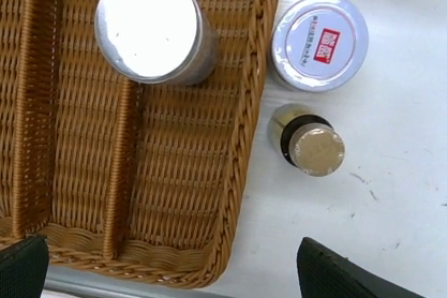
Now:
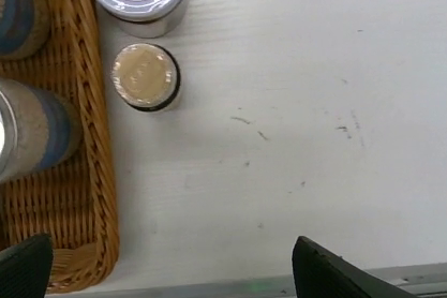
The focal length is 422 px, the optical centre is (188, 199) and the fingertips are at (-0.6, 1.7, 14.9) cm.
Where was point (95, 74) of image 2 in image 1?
[252, 120]
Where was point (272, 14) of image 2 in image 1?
[413, 94]
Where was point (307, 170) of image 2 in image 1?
[404, 234]
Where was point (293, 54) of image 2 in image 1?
[421, 132]
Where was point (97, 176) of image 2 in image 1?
[227, 199]
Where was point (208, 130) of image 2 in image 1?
[326, 179]
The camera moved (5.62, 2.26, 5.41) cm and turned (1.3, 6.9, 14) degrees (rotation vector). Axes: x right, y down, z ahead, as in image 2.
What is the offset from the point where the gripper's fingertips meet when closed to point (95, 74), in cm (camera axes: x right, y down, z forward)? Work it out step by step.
In image 1: (252, 120)
Lens distortion: small
With the camera's turn undone = (252, 120) rotated by (-1.3, -6.9, -14) degrees = (182, 124)
Disparity in x = 182 - 95 = 87 px
Pixels from centre = 182 - 188 = -6 px
Depth = (focal length · move right - pixels from centre · move ahead) / disparity = (422 · 5.62 - (-6) · 5.41) / 87 = (2371.64 - (-32.46)) / 87 = 2404.1 / 87 = 27.6 cm
Right of the camera = (x - centre x) · depth / focal length = (95 - 188) · 27.6 / 422 = -6.1 cm
Down from the camera = (y - centre y) · depth / focal length = (74 - 199) · 27.6 / 422 = -8.2 cm
Offset = (right, down, depth) - fingertips = (-6.1, -8.2, 27.6) - (-0.6, 1.7, 14.9) = (-5.5, -9.9, 12.7) cm
Between the fingers? no
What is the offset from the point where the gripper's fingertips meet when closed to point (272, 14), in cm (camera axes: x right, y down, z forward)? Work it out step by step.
In image 1: (413, 94)
Lens distortion: small
With the camera's turn undone = (413, 94) rotated by (-1.3, -6.9, -14) degrees = (322, 67)
Disparity in y = 67 - 14 = 53 px
Pixels from centre = 67 - 199 = -132 px
Depth = (focal length · move down - pixels from centre · move ahead) / disparity = (422 · 2.26 - (-132) · 5.41) / 53 = (953.72 - (-714.12)) / 53 = 1667.84 / 53 = 31.5 cm
Right of the camera = (x - centre x) · depth / focal length = (272 - 188) · 31.5 / 422 = 6.3 cm
Down from the camera = (y - centre y) · depth / focal length = (14 - 199) · 31.5 / 422 = -13.8 cm
Offset = (right, down, depth) - fingertips = (6.3, -13.8, 31.5) - (-0.6, 1.7, 14.9) = (6.9, -15.5, 16.6) cm
Between the fingers? no
